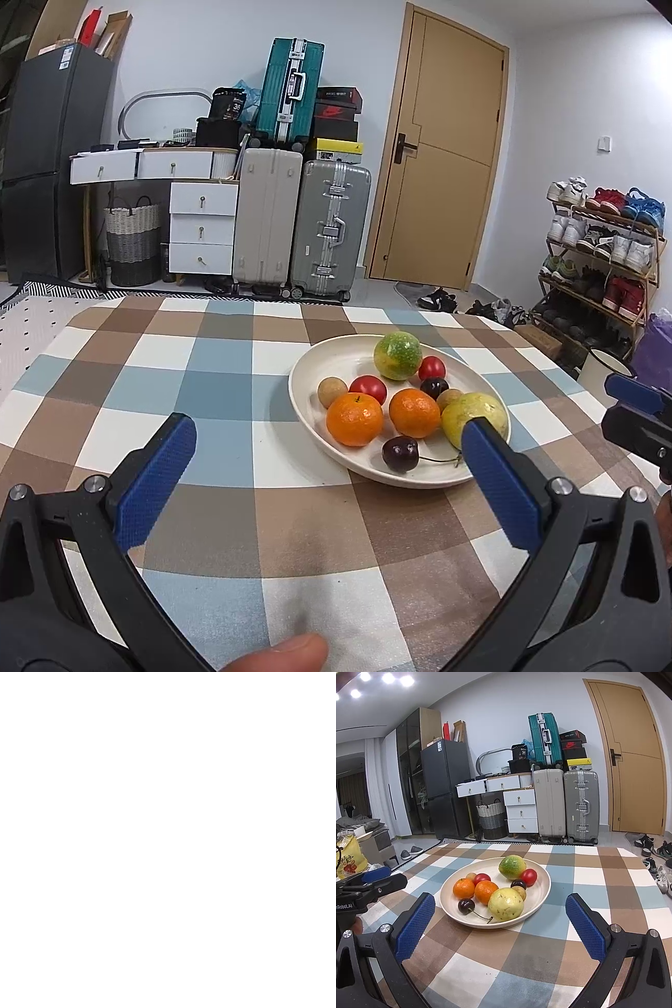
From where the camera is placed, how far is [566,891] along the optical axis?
291 millimetres

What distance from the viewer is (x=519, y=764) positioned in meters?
1.759

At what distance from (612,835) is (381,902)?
2.399 meters

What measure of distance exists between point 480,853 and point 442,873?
5.97 inches

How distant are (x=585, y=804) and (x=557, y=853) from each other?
4.440ft

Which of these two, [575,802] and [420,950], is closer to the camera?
[420,950]

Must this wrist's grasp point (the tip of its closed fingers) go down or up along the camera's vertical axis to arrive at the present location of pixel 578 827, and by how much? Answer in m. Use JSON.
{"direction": "up", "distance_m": 0.196}

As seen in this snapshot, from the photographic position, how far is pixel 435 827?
255.9 cm

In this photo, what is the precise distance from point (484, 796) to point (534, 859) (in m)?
2.010

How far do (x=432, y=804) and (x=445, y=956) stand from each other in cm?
260.1

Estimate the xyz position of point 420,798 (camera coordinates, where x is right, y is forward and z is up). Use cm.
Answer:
(-159.4, 265.5, 82.2)

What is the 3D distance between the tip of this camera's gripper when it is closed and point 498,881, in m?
0.234

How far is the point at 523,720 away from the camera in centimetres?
184.0

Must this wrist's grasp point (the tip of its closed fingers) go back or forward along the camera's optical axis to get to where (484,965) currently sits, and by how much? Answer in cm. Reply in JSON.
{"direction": "forward", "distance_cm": 3.6}

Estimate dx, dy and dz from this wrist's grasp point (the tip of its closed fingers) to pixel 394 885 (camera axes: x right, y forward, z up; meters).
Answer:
(-0.110, 0.003, 0.000)

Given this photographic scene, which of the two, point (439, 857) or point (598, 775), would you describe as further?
point (598, 775)

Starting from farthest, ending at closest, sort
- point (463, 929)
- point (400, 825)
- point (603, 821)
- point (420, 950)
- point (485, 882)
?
point (400, 825) → point (603, 821) → point (485, 882) → point (463, 929) → point (420, 950)

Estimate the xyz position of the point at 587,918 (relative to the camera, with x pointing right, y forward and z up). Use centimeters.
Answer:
(4.8, 7.2, -4.4)

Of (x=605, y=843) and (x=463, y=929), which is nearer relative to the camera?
(x=463, y=929)

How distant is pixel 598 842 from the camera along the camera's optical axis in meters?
1.687

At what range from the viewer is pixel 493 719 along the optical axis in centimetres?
199.0

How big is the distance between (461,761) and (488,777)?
72.3cm

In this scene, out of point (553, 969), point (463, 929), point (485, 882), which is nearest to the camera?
point (553, 969)

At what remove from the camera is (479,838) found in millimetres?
2303

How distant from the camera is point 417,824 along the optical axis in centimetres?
292.2

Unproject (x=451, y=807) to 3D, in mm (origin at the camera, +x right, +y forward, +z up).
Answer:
(-780, 2247, 488)

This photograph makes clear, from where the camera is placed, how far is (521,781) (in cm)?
177.5
